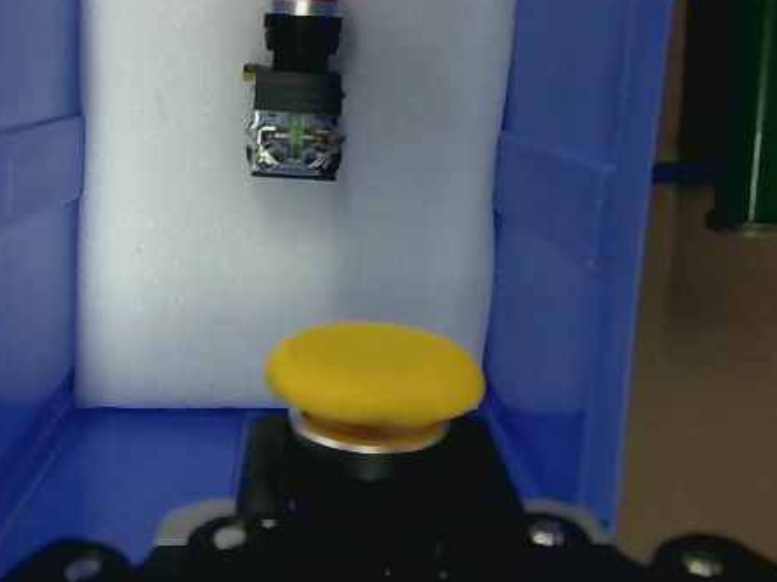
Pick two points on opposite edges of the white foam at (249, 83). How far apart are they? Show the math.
Physical span ≈ 16.9 cm
Opposite edges: (84, 79), (503, 90)
Span in pixels = sqrt((503 - 84)^2 + (90 - 79)^2) = 419 px
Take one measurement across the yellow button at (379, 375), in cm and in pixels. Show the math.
Physical span ≈ 3.8 cm
Opposite edges: (266, 375), (482, 375)
Span in pixels = 482 - 266 = 216 px
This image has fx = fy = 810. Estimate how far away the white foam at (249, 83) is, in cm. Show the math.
Depth = focal length * physical span / span in pixels = 810 * 16.9 / 419 = 32.7 cm
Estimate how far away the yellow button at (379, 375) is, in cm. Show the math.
Depth = focal length * physical span / span in pixels = 810 * 3.8 / 216 = 14.2 cm
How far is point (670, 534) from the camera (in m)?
0.390
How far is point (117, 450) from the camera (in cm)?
31.1
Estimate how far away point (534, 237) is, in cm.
28.7
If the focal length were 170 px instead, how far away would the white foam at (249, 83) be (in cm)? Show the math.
Depth = focal length * physical span / span in pixels = 170 * 16.9 / 419 = 6.9 cm
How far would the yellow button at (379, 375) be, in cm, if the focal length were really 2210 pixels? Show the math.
Depth = focal length * physical span / span in pixels = 2210 * 3.8 / 216 = 38.9 cm
